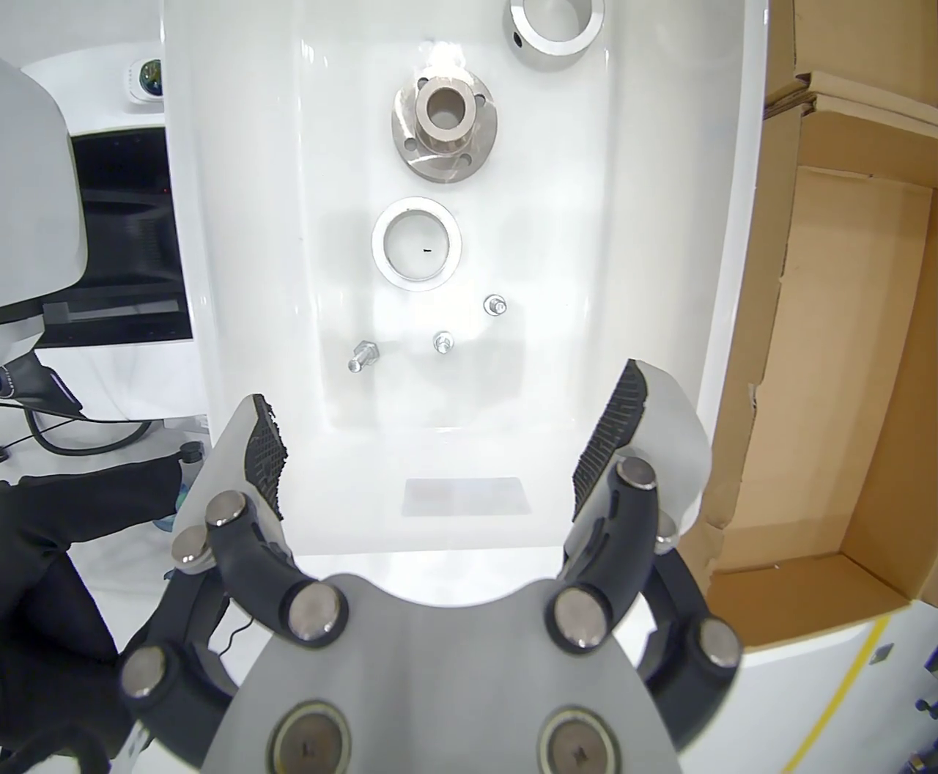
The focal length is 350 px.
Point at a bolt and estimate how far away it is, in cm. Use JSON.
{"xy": [366, 353], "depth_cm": 21.4}
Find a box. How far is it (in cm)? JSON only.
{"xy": [815, 531], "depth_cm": 26.8}
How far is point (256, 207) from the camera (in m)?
0.20
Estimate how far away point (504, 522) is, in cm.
15.7
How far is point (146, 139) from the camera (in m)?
0.46
